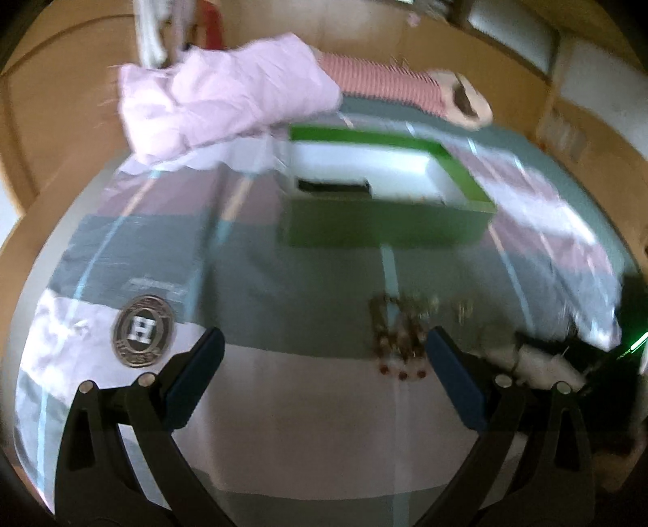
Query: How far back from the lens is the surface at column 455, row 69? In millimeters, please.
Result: Roughly 866 millimeters from the viewpoint.
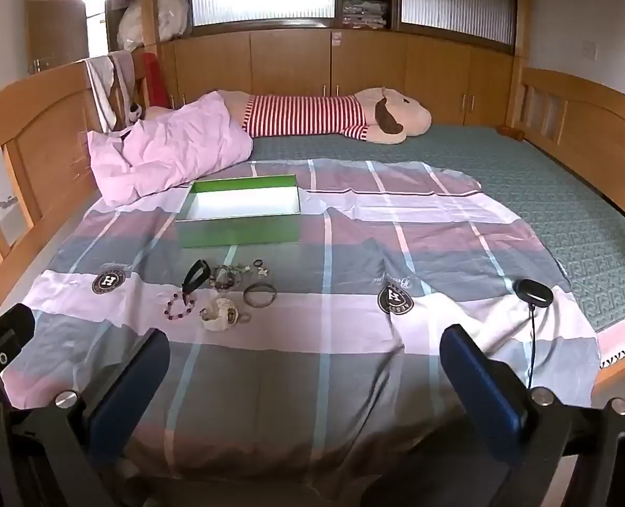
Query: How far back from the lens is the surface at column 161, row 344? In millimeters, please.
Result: Roughly 102 millimeters from the viewpoint.
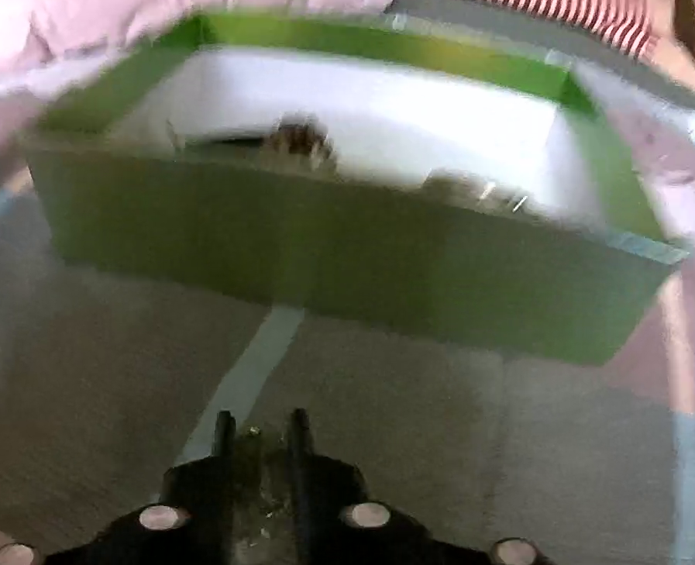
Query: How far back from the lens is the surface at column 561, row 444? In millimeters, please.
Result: Roughly 175 millimeters from the viewpoint.
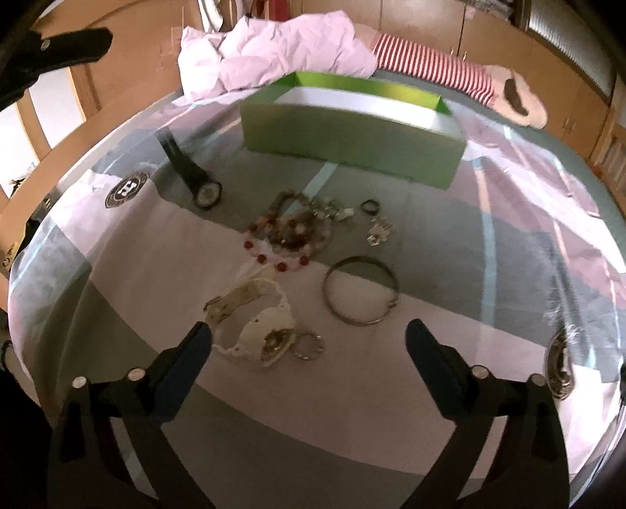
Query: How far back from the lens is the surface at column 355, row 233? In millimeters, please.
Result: Roughly 216 millimeters from the viewpoint.
